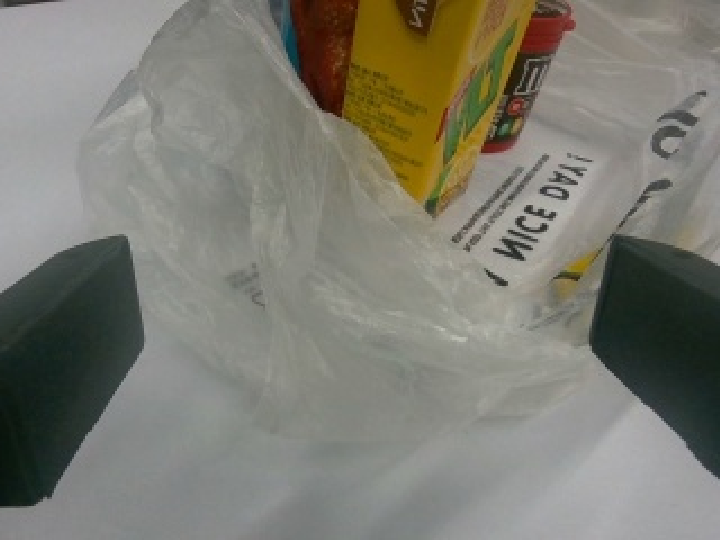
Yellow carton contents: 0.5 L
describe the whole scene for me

A crinkled translucent plastic bag lies on a white surface, with a few packaged goods in or behind its opening, including a yellow carton and a red and black container. Black printed lettering shows on the bag. Two dark gripper fingers come in from the left and right edges.

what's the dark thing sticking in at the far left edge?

a gripper finger

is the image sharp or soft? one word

Soft

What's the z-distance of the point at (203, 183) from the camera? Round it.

About 17 centimeters.

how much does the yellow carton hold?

The yellow carton holds 0.5 L.

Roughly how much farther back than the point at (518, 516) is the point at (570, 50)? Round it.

About 18 centimeters.

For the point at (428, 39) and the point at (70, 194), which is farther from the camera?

The point at (70, 194).

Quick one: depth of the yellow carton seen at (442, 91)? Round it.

About 17 centimeters.

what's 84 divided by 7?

12

